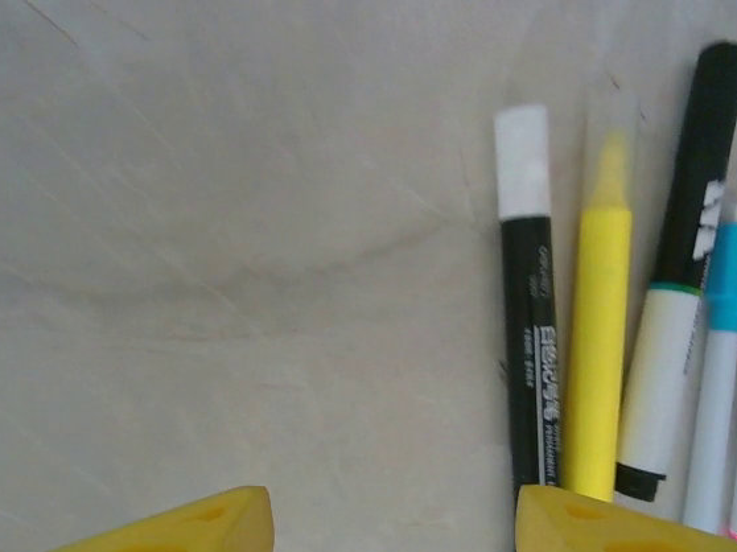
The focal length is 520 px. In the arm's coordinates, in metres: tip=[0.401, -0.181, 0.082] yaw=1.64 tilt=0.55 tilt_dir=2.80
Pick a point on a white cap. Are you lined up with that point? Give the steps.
White cap: pixel (523, 159)
Going straight down, the gripper lands at: (344, 450)
Offset right in the image ≈ 0.053 m
Offset up in the image ≈ 0.087 m
Image right, in the arm's axes = (cos(yaw), sin(yaw)) = (cos(1.64), sin(1.64)) = (-0.069, 0.998)
Image up, in the arm's axes = (-sin(yaw), cos(yaw)) = (-0.998, -0.069)
Move = offset right · image right + offset up · image up = 0.053 · (-0.069, 0.998) + 0.087 · (-0.998, -0.069) = (-0.090, 0.047) m
Goal = tip + move = (0.401, -0.181) + (-0.090, 0.047) = (0.311, -0.134) m
Distance to move = √((-0.090)² + 0.047²) = 0.102 m
Lined up (within 0.02 m)? 0.102 ≥ 0.02, so no
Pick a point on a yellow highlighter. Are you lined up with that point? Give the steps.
Yellow highlighter: pixel (598, 355)
Going straight down, the gripper lands at: (344, 450)
Offset right in the image ≈ 0.073 m
Offset up in the image ≈ 0.027 m
Image right, in the arm's axes = (cos(yaw), sin(yaw)) = (cos(1.64), sin(1.64)) = (-0.069, 0.998)
Image up, in the arm's axes = (-sin(yaw), cos(yaw)) = (-0.998, -0.069)
Move = offset right · image right + offset up · image up = 0.073 · (-0.069, 0.998) + 0.027 · (-0.998, -0.069) = (-0.032, 0.071) m
Goal = tip + move = (0.401, -0.181) + (-0.032, 0.071) = (0.369, -0.110) m
Distance to move = √((-0.032)² + 0.071²) = 0.078 m
Lined up (within 0.02 m)? 0.078 ≥ 0.02, so no
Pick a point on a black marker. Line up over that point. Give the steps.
Black marker: pixel (530, 355)
Going straight down, the gripper lands at: (344, 450)
Offset right in the image ≈ 0.051 m
Offset up in the image ≈ 0.028 m
Image right, in the arm's axes = (cos(yaw), sin(yaw)) = (cos(1.64), sin(1.64)) = (-0.069, 0.998)
Image up, in the arm's axes = (-sin(yaw), cos(yaw)) = (-0.998, -0.069)
Move = offset right · image right + offset up · image up = 0.051 · (-0.069, 0.998) + 0.028 · (-0.998, -0.069) = (-0.031, 0.049) m
Goal = tip + move = (0.401, -0.181) + (-0.031, 0.049) = (0.370, -0.132) m
Distance to move = √((-0.031)² + 0.049²) = 0.058 m
Lined up before the move (within 0.02 m)? 0.058 ≥ 0.02, so no
